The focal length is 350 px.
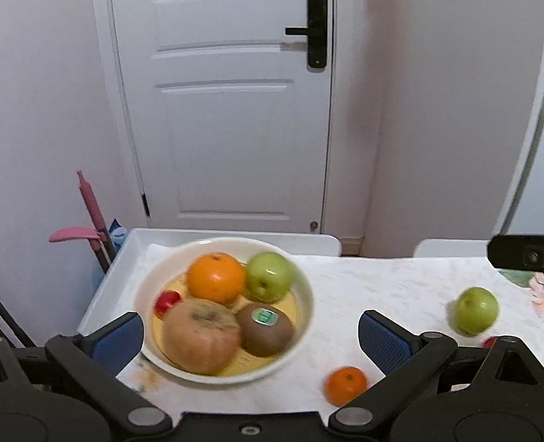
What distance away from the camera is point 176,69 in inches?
44.35

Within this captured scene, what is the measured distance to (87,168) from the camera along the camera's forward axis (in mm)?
1079

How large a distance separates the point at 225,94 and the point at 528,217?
1.019 meters

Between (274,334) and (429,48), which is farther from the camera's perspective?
(429,48)

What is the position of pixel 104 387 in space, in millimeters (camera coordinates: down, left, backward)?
(37, 37, -65)

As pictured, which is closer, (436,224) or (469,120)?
(469,120)

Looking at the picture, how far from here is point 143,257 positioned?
17.24 inches

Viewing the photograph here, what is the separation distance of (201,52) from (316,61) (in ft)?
1.280

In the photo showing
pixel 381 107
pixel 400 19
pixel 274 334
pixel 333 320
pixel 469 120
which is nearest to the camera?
pixel 274 334

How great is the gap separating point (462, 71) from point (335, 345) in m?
0.578

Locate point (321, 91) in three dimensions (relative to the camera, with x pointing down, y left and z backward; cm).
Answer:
(-45.0, -17.4, -115.9)

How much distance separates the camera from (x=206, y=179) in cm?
138.7

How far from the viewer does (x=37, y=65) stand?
0.742 metres

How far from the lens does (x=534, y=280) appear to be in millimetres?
411

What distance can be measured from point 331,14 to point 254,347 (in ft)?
3.511

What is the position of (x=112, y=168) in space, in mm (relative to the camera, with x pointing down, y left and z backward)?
(-208, 615, -1261)

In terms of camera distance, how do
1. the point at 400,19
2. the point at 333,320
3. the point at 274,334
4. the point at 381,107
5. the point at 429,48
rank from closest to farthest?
the point at 274,334, the point at 333,320, the point at 429,48, the point at 400,19, the point at 381,107

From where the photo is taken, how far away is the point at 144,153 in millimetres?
1321

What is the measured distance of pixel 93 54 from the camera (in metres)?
1.018

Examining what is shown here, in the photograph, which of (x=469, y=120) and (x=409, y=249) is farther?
(x=409, y=249)

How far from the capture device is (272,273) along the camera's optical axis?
36.6 cm

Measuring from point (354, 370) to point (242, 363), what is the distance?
0.108m

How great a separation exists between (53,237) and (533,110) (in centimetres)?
81.8
